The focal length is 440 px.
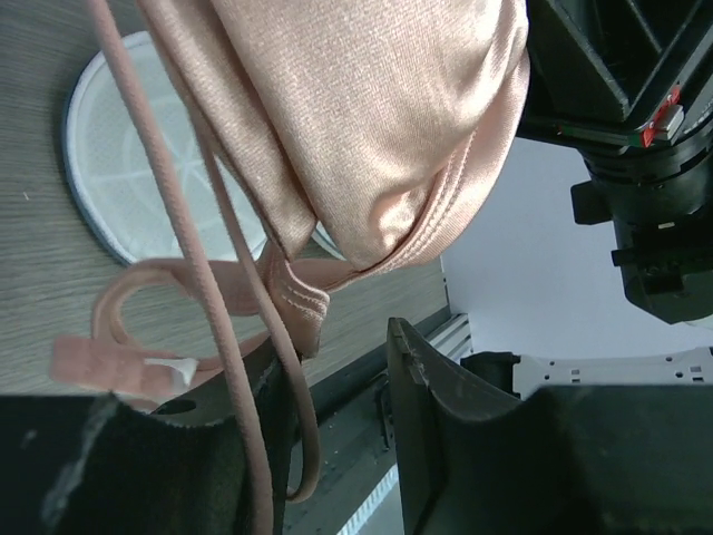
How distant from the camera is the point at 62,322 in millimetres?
230

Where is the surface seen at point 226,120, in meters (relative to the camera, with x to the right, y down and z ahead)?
(-0.023, -0.026, 0.077)

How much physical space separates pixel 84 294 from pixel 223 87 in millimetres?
215

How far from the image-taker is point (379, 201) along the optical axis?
0.098m

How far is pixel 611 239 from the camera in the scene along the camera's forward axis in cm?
73.1

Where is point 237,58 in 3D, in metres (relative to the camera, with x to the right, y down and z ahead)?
(-0.020, -0.036, 0.074)

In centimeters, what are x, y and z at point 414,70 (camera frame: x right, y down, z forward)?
(1.1, -3.9, 8.4)

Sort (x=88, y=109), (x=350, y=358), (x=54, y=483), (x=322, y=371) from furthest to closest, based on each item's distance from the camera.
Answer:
(x=350, y=358)
(x=322, y=371)
(x=88, y=109)
(x=54, y=483)

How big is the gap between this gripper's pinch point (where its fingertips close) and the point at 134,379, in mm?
82

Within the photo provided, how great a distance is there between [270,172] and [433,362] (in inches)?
2.13

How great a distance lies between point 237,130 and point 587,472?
2.87 inches

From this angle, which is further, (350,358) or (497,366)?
(497,366)

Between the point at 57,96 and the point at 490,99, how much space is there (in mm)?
248

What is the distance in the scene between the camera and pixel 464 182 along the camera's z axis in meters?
0.110

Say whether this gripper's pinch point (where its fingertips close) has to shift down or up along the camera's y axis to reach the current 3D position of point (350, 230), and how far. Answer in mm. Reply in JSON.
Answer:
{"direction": "up", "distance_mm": 27}

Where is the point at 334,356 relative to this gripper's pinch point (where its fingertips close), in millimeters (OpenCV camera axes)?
(-20, 70, 302)

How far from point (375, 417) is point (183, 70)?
48.1cm

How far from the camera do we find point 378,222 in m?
0.102

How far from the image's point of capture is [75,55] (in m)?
0.251

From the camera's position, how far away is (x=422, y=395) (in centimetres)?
7.7

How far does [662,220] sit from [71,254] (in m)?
0.310

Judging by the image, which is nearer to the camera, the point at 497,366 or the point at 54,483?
the point at 54,483

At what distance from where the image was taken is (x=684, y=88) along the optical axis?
134 millimetres

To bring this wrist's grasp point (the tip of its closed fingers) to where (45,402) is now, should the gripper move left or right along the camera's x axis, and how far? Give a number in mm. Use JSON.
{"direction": "left", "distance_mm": 20}

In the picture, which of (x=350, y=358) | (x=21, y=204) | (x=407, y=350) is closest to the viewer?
(x=407, y=350)

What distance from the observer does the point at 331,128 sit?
83 millimetres

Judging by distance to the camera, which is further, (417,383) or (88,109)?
(88,109)
